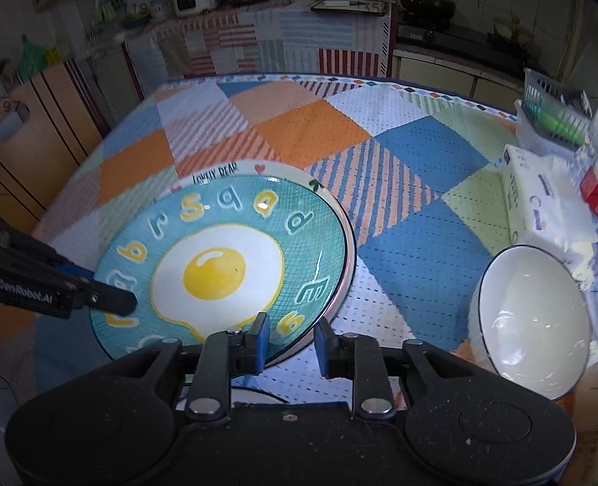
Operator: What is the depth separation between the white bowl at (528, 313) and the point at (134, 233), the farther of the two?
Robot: 5.7 cm
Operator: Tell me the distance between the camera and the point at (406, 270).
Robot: 24.6 cm
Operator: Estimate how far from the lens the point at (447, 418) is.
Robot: 4.7 cm
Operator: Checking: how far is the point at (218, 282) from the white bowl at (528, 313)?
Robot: 25.0 cm
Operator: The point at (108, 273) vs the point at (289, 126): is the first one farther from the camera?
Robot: No
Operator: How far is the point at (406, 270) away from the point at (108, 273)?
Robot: 25.9 cm
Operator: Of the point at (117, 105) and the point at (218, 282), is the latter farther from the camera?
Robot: No
